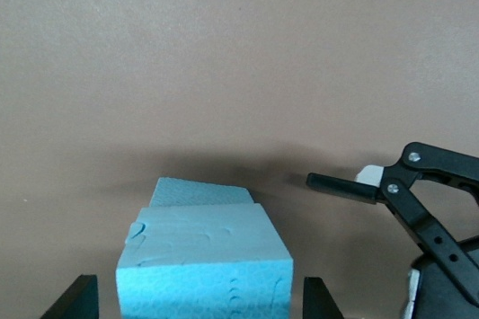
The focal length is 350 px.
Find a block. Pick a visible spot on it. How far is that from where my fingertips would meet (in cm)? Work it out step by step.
Where the fingertips would meet: pixel (202, 284), depth ≈ 16.4 cm
Block: pixel (204, 275), depth ≈ 10.7 cm
Ahead = object depth − fingertip depth = 10.7 − 16.4 = -5.7 cm
Right of the fingertips ≈ 0.4 cm
Down from the fingertips ≈ -2.5 cm
Distance = √(ahead² + right² + down²) = √((-5.7)² + 0.4² + (-2.5)²) = 6.2 cm
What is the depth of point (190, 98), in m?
0.223
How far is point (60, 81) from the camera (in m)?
0.212
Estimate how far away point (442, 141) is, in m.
0.248
